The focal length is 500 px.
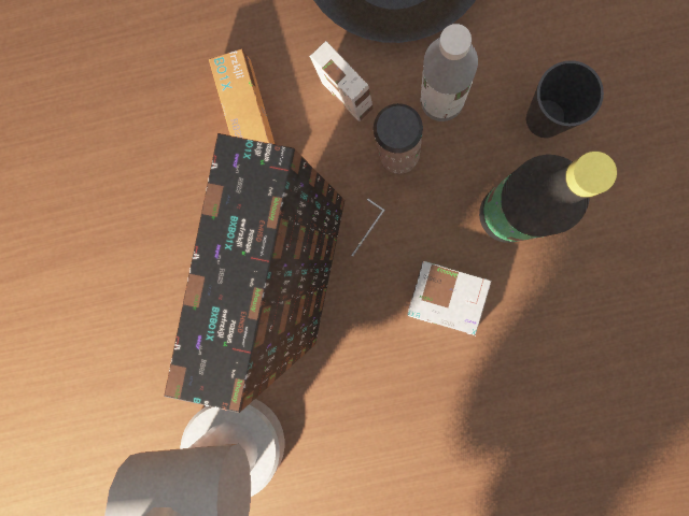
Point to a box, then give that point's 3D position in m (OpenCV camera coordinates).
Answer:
(342, 81), at (-0.001, -0.204, 0.576)

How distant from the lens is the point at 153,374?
0.69 m

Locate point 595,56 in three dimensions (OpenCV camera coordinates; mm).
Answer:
(329, -264, 625)

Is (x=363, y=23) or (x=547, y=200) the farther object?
(x=363, y=23)

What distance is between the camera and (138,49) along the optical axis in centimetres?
70.1

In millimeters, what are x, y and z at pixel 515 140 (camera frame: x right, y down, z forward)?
(224, -155, 637)

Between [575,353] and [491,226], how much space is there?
0.21 m

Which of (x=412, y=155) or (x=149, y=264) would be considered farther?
(x=149, y=264)

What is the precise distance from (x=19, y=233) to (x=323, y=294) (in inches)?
16.79

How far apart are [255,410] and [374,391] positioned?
152 millimetres

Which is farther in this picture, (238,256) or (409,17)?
(409,17)

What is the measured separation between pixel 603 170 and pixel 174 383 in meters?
0.34

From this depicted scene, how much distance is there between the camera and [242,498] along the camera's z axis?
1.745 feet

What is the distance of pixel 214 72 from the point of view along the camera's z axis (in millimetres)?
649

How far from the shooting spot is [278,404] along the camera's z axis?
0.67 metres

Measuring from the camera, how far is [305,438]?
668 mm

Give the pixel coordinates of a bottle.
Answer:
(545, 196)

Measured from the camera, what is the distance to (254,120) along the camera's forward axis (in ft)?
2.11

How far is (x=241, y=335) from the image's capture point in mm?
367

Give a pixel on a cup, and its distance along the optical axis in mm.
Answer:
(564, 99), 608 mm
